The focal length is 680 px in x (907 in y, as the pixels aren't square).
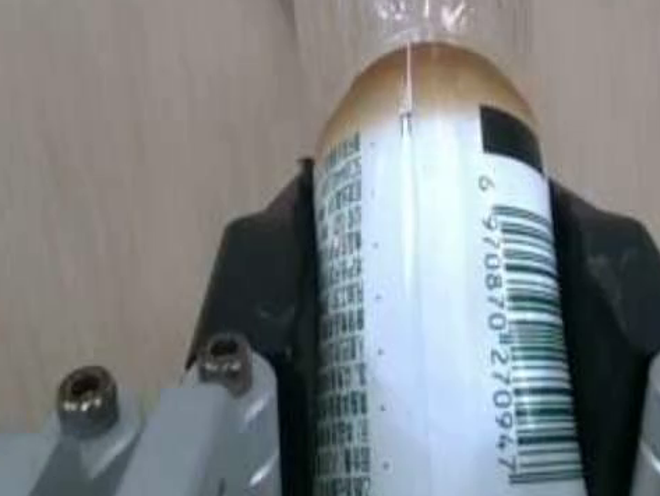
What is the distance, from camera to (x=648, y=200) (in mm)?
336

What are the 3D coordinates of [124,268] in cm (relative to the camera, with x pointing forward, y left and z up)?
(30.1, 8.9, -0.6)

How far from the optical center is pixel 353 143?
117 millimetres

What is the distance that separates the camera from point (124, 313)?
290 millimetres

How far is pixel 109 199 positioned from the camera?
31.8 centimetres

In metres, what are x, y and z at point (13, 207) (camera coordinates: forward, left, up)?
(0.305, 0.140, 0.014)

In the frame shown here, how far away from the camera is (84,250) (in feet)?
0.989

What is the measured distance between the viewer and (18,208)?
0.305 m

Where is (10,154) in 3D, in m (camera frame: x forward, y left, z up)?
(0.320, 0.148, 0.033)

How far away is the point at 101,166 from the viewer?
0.327m

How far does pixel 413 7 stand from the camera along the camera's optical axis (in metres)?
0.125

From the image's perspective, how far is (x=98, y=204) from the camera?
31.6 centimetres
